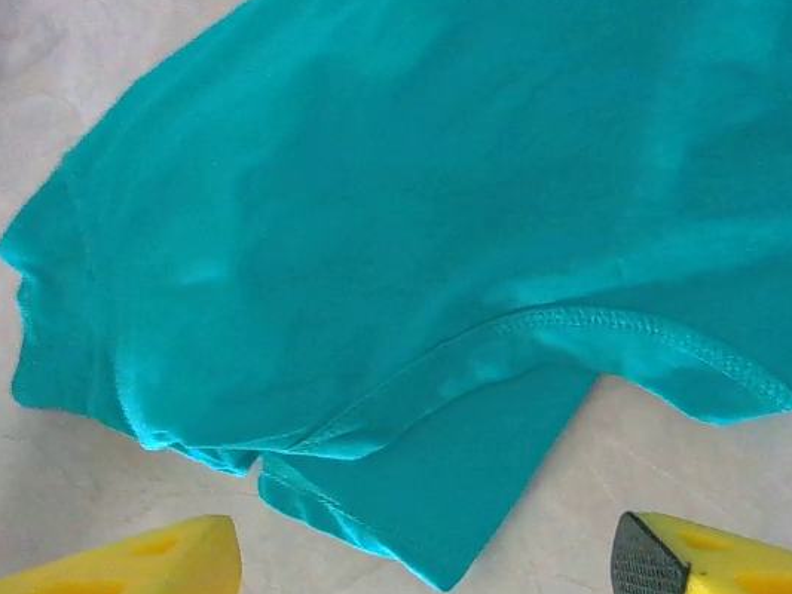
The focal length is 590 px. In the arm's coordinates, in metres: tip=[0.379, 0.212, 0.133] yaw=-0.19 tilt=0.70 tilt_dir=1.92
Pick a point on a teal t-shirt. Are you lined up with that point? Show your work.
Teal t-shirt: at (351, 253)
Where the gripper would land, going straight down: (563, 467)
Gap right in the image ≈ -0.059 m
Gap up in the image ≈ 0.072 m
Image right, in the arm's axes = (cos(yaw), sin(yaw)) = (cos(-0.19), sin(-0.19)) = (0.982, -0.189)
Image up, in the arm's axes = (-sin(yaw), cos(yaw)) = (0.189, 0.982)
Move = gap right × image right + gap up × image up = -0.059 × (0.982, -0.189) + 0.072 × (0.189, 0.982) = (-0.044, 0.082) m
New position = tip + move = (0.379, 0.212) + (-0.044, 0.082) = (0.335, 0.294) m
Length of the move = √((-0.044)² + 0.082²) = 0.093 m
Lined up (within 0.02 m)? 0.093 ≥ 0.02, so no
